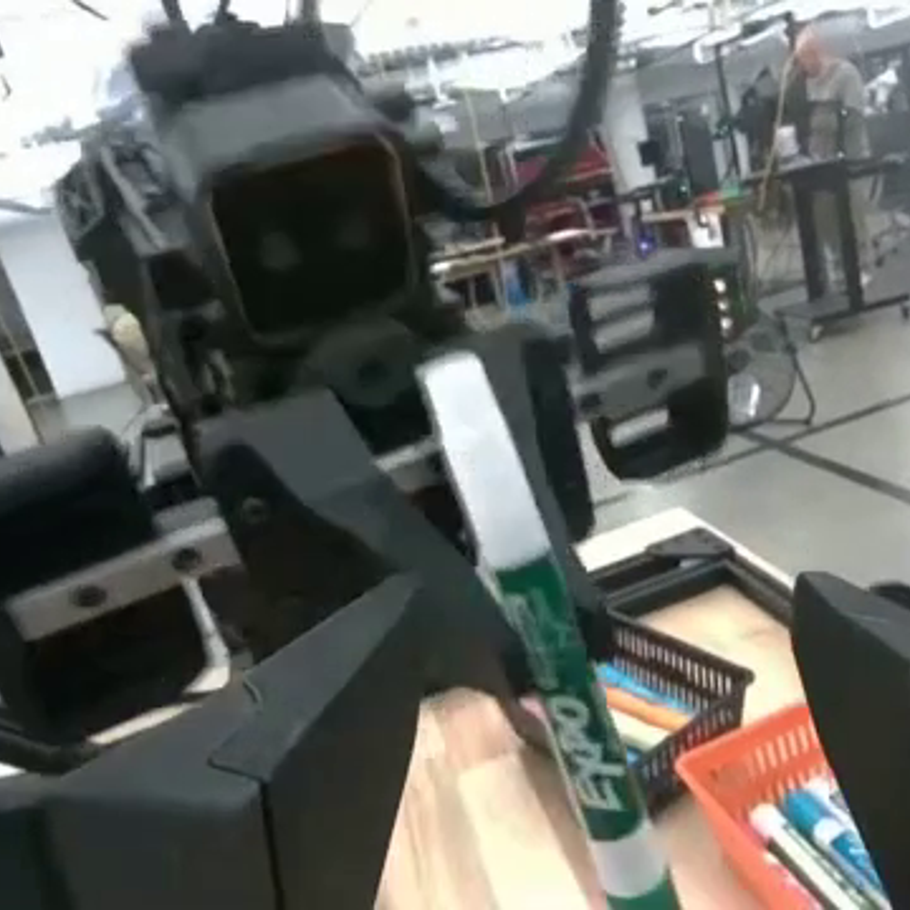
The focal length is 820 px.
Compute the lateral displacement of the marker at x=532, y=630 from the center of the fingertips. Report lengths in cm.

Left: 1 cm

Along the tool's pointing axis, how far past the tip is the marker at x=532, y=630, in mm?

Around 5 mm

